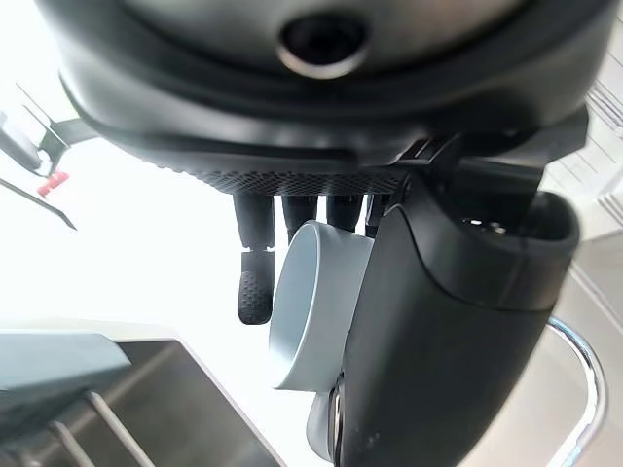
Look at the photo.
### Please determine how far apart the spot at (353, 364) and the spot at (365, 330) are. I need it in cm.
1.4cm

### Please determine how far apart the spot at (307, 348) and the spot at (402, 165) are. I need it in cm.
7.5cm

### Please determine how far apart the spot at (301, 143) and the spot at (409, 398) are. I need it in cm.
6.1cm

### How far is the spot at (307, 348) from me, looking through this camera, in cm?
11.0cm

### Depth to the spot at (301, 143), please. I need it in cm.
5.3cm

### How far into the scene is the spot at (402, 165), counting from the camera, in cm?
6.7cm

